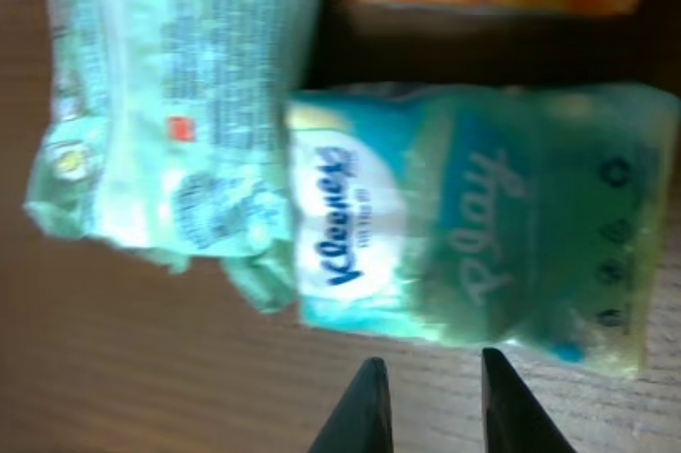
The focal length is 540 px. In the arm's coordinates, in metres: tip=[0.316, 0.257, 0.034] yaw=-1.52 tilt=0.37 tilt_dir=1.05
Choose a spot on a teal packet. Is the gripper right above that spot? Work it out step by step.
Teal packet: pixel (479, 191)
Where the gripper would land: (444, 358)
Gap right in the image: about 0.007 m
Gap up in the image: about 0.036 m
Image right, in the arm's axes = (cos(yaw), sin(yaw)) = (cos(-1.52), sin(-1.52)) = (0.051, -0.999)
Image up, in the arm's axes = (-sin(yaw), cos(yaw)) = (0.999, 0.051)
Move = gap right * image right + gap up * image up = 0.007 * (0.051, -0.999) + 0.036 * (0.999, 0.051) = (0.036, -0.005) m
Target = tip + move = (0.316, 0.257) + (0.036, -0.005) = (0.352, 0.252) m
Length of the move = sqrt(0.036^2 + (-0.005)^2) = 0.036 m
Lined up (within 0.02 m)? 0.036 >= 0.02, so no
